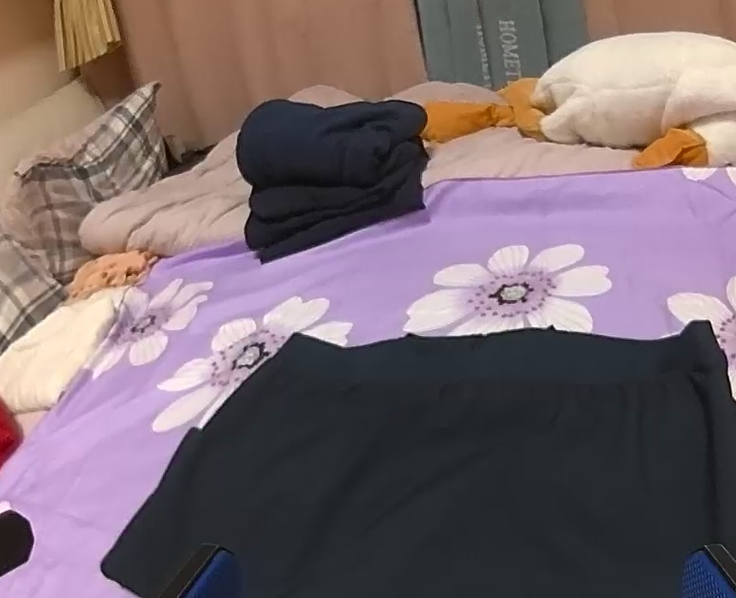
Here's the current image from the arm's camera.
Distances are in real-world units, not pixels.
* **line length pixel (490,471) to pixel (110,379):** 58.5 centimeters
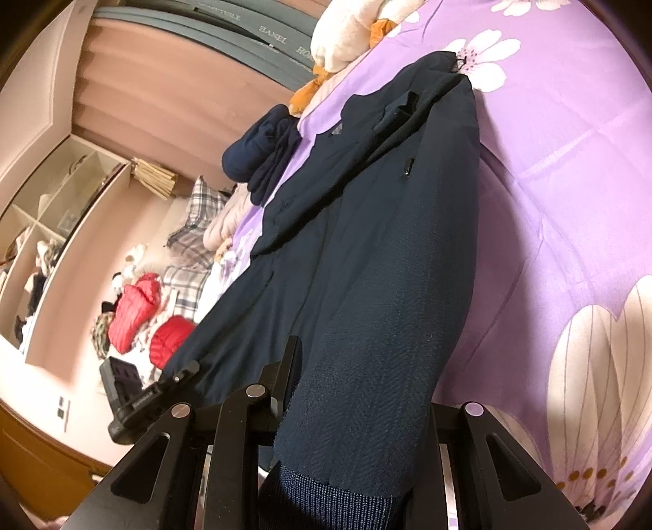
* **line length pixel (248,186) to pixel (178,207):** 114.1 centimeters
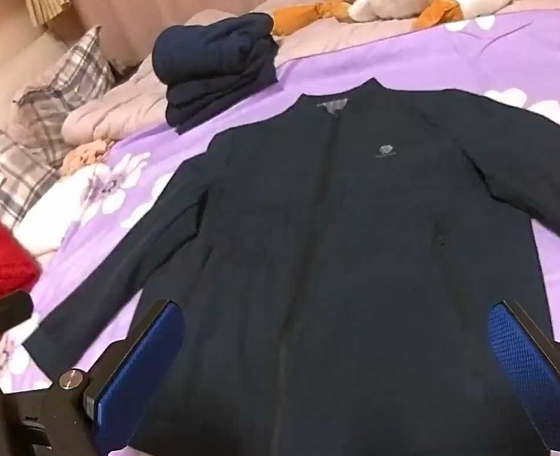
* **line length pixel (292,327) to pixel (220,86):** 65.0 centimeters
